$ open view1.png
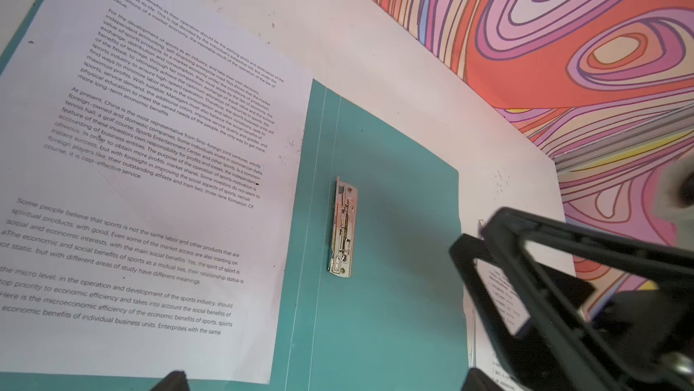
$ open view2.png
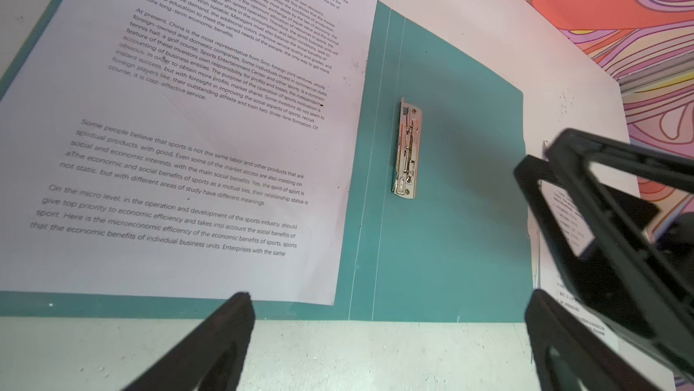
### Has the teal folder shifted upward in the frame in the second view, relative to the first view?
yes

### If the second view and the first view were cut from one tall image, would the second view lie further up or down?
down

